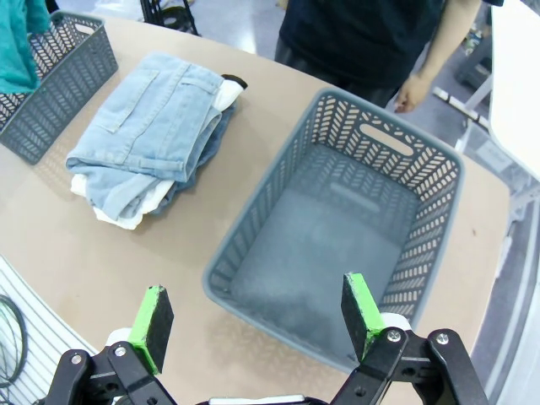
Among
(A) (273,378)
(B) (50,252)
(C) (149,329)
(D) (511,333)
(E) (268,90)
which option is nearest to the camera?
(C) (149,329)

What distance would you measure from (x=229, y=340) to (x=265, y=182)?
0.220 meters

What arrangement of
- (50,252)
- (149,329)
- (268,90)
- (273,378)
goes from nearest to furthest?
(149,329), (273,378), (50,252), (268,90)

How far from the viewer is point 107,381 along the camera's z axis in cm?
8.1

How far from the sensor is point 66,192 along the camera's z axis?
1.501 feet

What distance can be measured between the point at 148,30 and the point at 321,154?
1.670 ft

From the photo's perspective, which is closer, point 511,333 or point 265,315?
point 265,315

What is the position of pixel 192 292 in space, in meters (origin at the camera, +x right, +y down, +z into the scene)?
(-0.109, 0.116, 0.412)

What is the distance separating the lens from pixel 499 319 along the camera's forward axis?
4.033 feet

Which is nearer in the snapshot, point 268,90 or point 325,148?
point 325,148

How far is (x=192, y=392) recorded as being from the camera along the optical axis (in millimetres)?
364

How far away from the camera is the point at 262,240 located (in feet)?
1.424

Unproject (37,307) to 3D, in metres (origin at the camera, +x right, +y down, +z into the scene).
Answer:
(-0.516, 0.217, 0.516)

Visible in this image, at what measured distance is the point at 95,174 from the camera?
36.1 centimetres

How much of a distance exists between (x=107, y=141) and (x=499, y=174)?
1.981 meters

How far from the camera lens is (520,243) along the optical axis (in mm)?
1370

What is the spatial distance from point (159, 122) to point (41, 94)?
251mm

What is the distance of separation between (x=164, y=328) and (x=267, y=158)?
0.390 m

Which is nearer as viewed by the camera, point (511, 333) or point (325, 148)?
point (325, 148)

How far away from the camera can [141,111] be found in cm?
41.4

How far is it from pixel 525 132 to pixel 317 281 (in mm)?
648

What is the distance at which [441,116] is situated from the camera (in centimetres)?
162.8

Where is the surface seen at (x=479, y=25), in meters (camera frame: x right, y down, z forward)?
(2.013, -1.767, 2.060)
